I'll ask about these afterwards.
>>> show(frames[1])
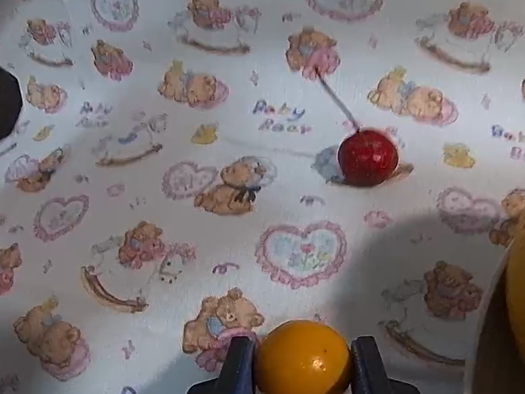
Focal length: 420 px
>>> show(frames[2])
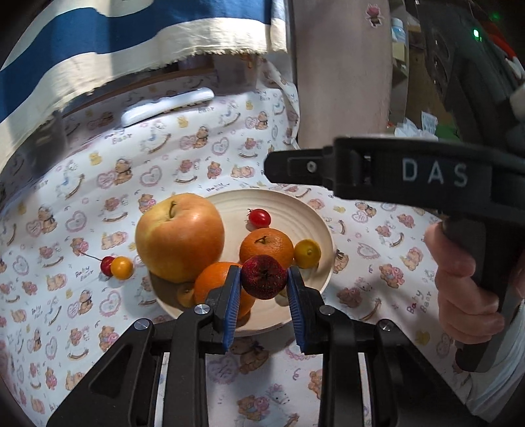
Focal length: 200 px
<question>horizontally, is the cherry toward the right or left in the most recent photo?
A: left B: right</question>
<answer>A: left</answer>
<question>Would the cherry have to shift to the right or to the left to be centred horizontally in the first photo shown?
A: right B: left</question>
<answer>B: left</answer>
